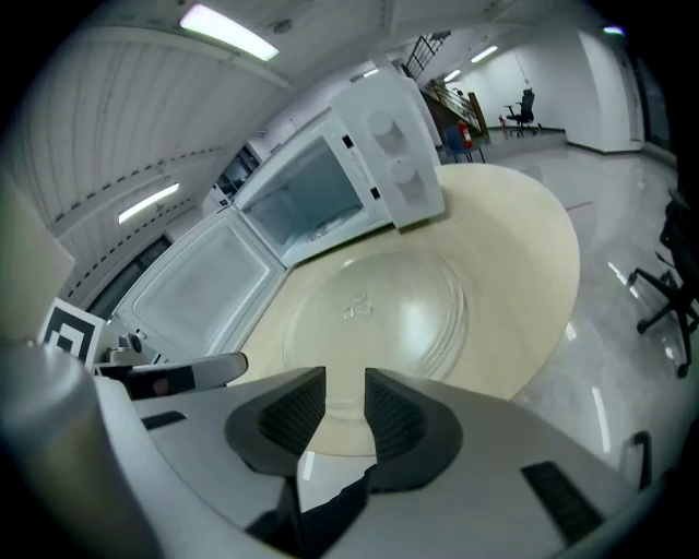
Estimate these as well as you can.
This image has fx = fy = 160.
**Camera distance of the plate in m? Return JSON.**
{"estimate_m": 0.207}

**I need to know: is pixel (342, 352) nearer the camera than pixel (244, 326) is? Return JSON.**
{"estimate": true}

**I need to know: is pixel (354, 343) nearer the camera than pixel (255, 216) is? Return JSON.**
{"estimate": true}

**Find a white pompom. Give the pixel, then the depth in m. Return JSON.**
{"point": null, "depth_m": null}

